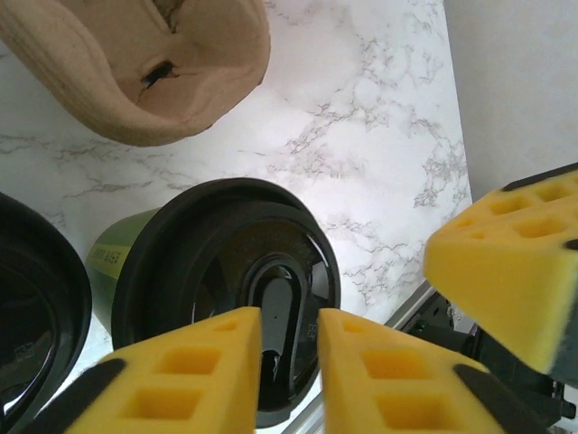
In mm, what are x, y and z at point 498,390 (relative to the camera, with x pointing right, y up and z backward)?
(34, -28, -57)

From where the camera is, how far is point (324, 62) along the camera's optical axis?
0.320 metres

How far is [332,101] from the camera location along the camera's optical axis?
32.8 centimetres

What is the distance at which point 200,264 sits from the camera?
0.330 feet

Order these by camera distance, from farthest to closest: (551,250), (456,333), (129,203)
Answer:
1. (456,333)
2. (129,203)
3. (551,250)

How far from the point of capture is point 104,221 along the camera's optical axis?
194 millimetres

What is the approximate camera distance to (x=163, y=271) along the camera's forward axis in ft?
0.332

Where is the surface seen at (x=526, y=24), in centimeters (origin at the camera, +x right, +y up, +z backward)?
(33.7, 26.9, -49.5)

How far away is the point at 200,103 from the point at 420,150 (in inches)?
13.99

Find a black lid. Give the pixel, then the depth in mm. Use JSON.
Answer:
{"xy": [227, 272], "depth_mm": 106}

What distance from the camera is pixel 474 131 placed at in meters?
0.584

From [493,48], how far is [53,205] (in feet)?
1.992

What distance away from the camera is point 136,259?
3.99 inches

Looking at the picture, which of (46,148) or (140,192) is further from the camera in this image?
(140,192)

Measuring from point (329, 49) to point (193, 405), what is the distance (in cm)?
33.0

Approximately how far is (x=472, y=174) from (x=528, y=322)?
1.946ft

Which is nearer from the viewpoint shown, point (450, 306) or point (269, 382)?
point (269, 382)

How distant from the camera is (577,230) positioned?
85mm
